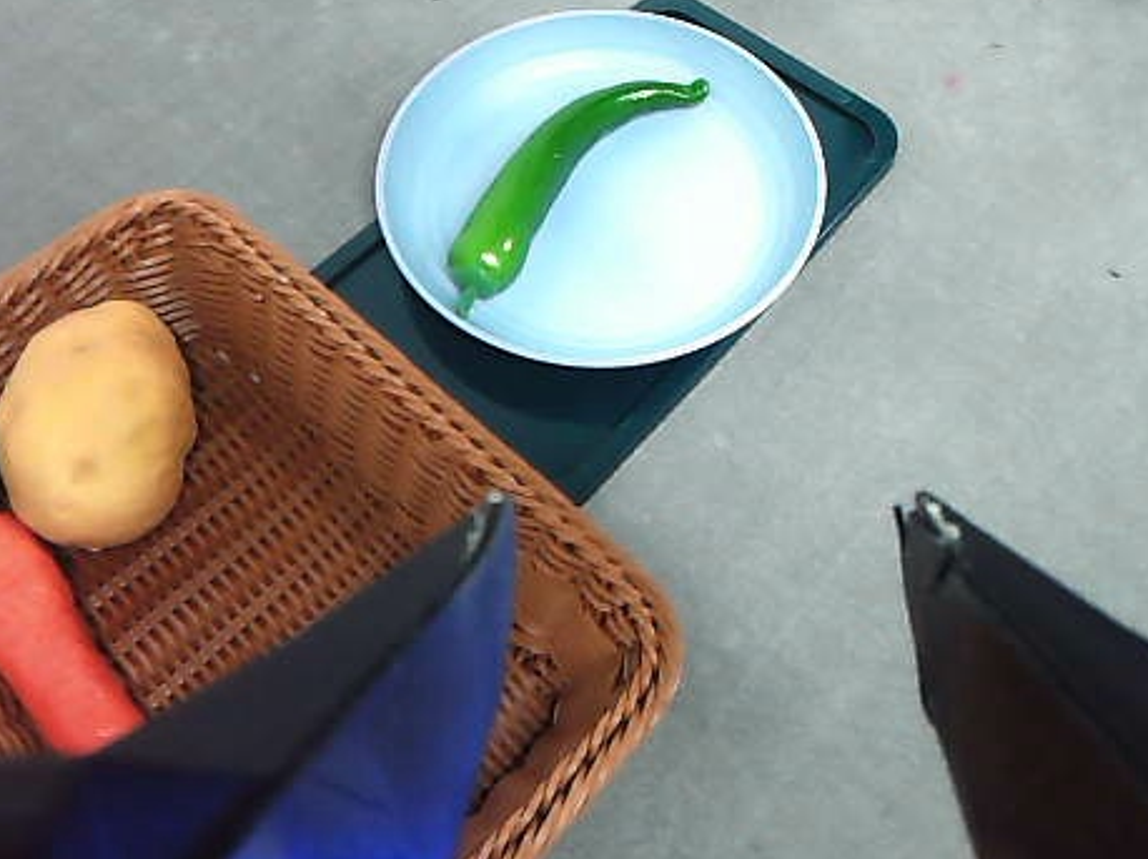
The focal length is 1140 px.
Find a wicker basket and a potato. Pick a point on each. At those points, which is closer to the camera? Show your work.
Wicker basket: at (334, 454), depth ≈ 44.8 cm
Potato: at (96, 426), depth ≈ 39.4 cm
Comparison: 39.4 < 44.8
Closer to the camera: potato
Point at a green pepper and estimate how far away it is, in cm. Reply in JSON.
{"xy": [490, 246], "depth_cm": 48.6}
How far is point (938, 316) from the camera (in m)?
0.509
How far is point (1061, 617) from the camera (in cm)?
9.8
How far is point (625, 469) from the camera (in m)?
0.464
